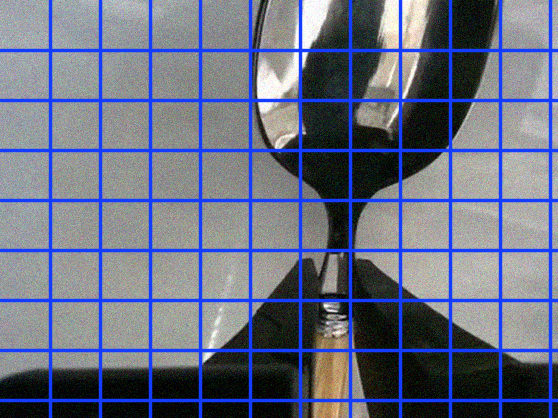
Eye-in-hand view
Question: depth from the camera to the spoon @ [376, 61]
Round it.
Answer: 10 centimetres

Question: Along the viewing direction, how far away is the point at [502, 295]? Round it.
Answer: 15 centimetres

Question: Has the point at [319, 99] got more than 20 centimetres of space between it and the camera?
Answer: no

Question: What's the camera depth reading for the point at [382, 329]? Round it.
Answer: 7 centimetres

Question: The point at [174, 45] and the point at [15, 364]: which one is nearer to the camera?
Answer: the point at [174, 45]

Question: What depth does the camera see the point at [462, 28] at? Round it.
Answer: 9 centimetres

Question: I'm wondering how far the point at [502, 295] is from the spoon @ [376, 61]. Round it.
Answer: 10 centimetres

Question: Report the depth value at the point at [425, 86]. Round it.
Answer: 10 centimetres

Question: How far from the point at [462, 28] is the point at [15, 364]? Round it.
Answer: 21 centimetres

